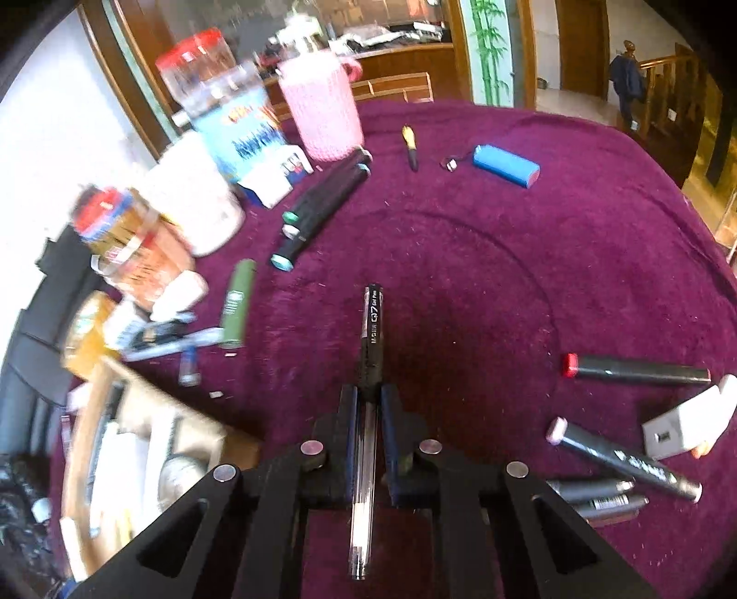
Seen from the camera, the blue lighter at pixel [507, 166] lies at a depth of 23 centimeters.
From where the picture was taken, the black gel pen at pixel [372, 341] is about 13 centimeters away.
The distance between the camera and the purple tablecloth at pixel [507, 257] comes out to 19 centimeters.
In camera coordinates, the point at [569, 452] has a depth of 11 centimeters.
